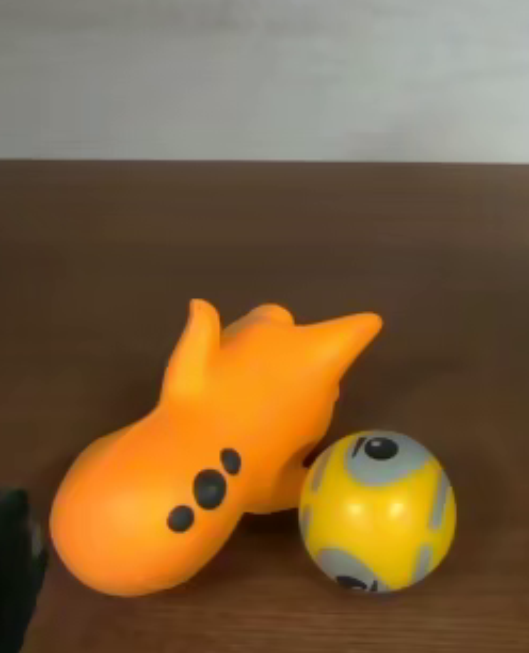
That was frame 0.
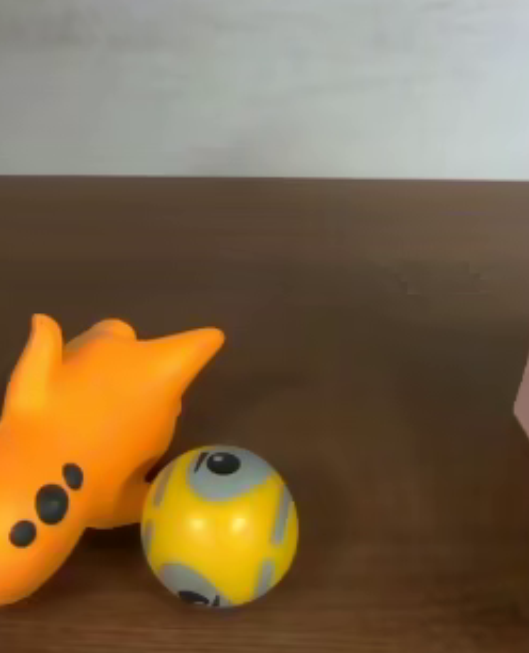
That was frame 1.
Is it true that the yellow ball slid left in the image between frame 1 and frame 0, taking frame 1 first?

No

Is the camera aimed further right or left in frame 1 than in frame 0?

Right

